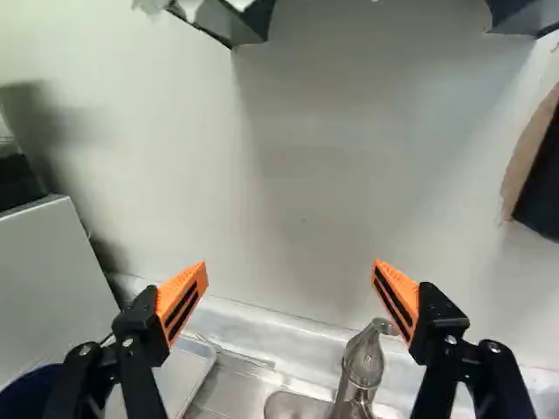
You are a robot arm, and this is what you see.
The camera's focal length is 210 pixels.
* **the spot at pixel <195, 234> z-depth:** 387 millimeters
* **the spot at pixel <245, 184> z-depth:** 318 millimeters
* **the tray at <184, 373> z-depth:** 390 millimeters
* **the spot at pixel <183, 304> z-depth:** 144 millimeters
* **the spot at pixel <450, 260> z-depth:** 281 millimeters
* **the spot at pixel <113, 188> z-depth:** 397 millimeters
